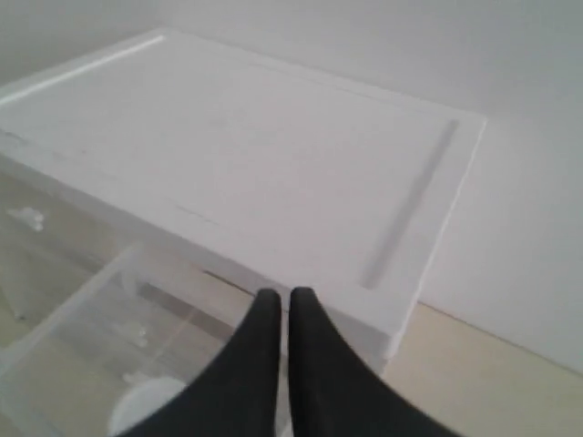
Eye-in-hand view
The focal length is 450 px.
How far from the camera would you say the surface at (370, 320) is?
Approximately 21.1 cm.
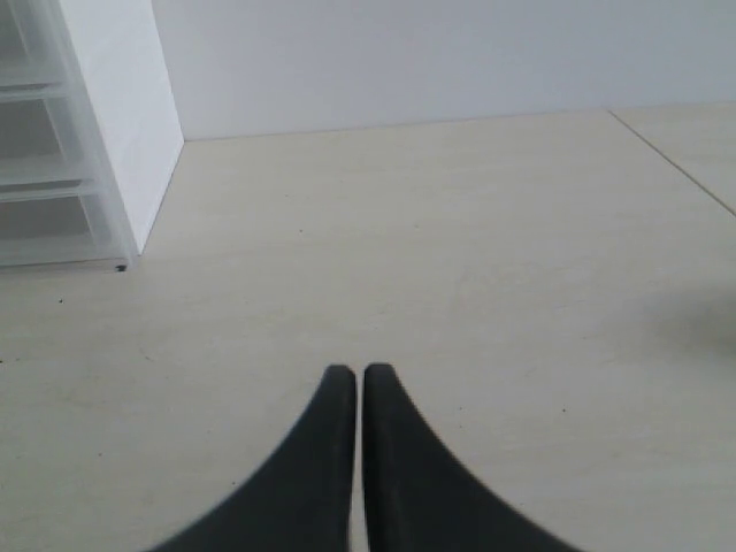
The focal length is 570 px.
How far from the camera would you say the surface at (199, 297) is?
Approximately 43.0 cm.
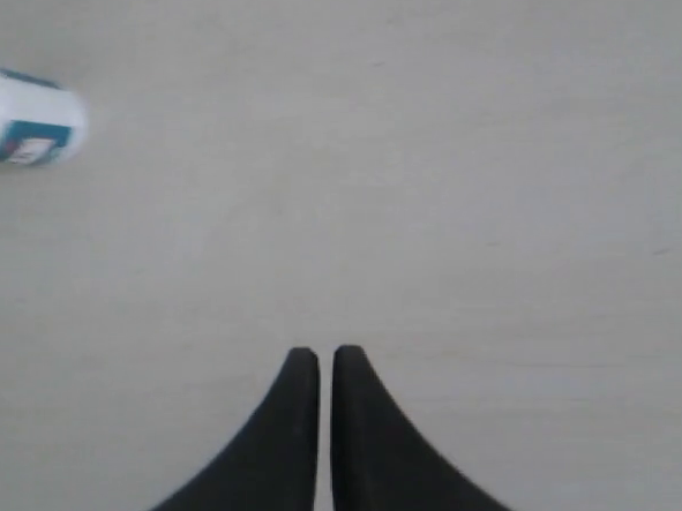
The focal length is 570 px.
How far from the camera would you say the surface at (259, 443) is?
Approximately 8.1 cm.
